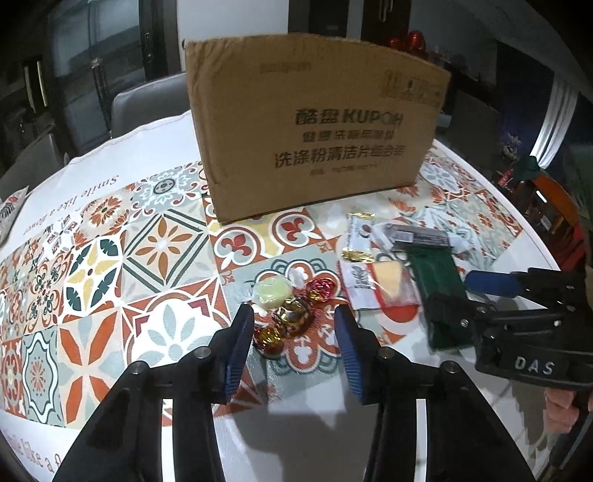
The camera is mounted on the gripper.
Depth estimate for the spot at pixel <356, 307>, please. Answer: Roughly 14.2 cm
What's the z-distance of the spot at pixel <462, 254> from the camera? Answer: Roughly 18.7 cm
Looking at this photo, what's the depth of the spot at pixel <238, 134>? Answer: Roughly 13.3 cm
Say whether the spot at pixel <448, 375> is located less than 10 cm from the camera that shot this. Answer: Yep
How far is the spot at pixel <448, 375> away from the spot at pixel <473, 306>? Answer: Roughly 6.3 cm
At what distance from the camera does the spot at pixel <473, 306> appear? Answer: Roughly 9.8 cm
